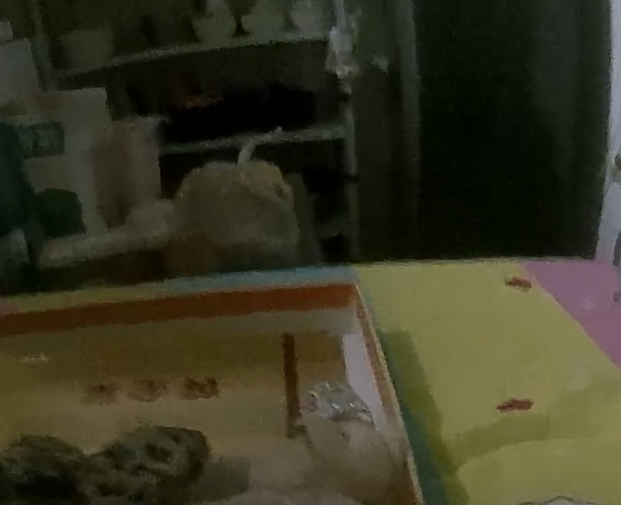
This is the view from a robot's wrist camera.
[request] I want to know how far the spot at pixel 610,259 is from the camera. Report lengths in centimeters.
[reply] 195.6 cm
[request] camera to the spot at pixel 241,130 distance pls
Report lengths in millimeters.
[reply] 1921 mm
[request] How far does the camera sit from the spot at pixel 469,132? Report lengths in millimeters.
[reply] 1788 mm
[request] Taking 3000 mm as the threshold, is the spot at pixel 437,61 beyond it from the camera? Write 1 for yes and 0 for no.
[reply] 0
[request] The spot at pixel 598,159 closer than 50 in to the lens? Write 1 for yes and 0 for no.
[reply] 0
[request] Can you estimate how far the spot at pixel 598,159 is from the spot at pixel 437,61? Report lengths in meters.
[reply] 0.704 m
